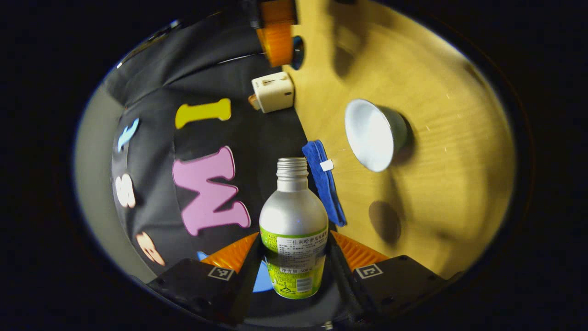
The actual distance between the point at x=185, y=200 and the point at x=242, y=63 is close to 39.4 inches.
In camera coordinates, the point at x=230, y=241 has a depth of 18.7 inches.
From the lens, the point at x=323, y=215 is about 4.4 inches away.
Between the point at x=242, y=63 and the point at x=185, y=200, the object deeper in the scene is the point at x=242, y=63.
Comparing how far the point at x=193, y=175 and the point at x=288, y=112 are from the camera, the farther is the point at x=288, y=112.
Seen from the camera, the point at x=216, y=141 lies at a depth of 24.1 inches.
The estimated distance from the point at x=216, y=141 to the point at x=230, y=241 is 19.7 inches.
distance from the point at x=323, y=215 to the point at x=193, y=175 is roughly 24.8 inches
